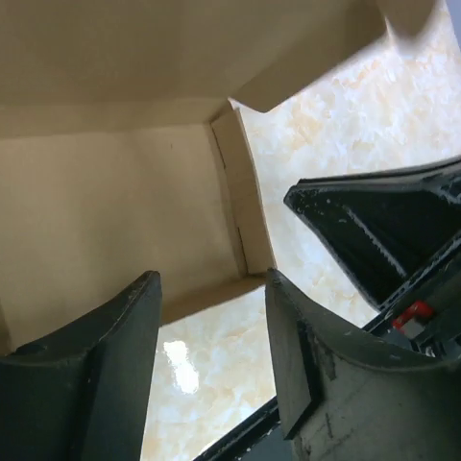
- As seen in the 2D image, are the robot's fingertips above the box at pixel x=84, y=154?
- No.
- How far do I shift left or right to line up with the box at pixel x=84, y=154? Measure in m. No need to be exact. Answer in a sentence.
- Measured sideways from the fingers, the position of the box at pixel x=84, y=154 is 0.09 m to the left.
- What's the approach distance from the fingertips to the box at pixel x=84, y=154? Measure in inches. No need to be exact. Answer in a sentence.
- The box at pixel x=84, y=154 lies ahead of the gripper tips, along the gripper axis, by 5 in.
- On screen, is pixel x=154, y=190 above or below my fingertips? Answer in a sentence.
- Pixel x=154, y=190 appears above the fingertips in the image.
